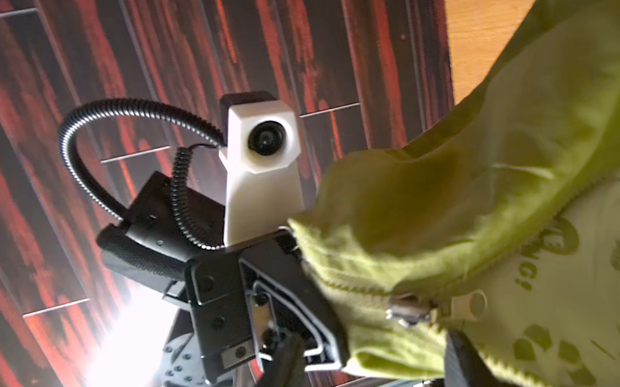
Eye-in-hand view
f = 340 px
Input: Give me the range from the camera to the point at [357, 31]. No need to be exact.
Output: 57 cm
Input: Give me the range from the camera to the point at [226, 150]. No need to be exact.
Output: 21 cm
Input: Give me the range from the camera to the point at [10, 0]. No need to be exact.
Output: 56 cm
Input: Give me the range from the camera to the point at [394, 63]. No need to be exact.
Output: 59 cm
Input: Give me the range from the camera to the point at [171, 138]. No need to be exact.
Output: 64 cm
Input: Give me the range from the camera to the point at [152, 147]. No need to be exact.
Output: 64 cm
